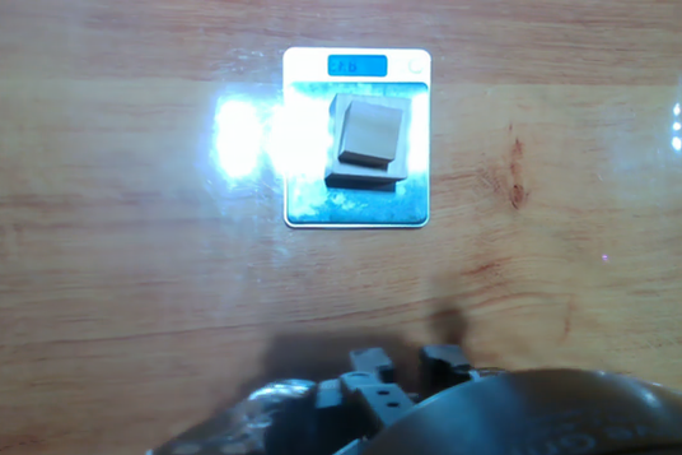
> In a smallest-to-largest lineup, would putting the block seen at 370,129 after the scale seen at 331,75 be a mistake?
yes
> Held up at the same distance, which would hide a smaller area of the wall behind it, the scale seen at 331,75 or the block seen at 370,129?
the block
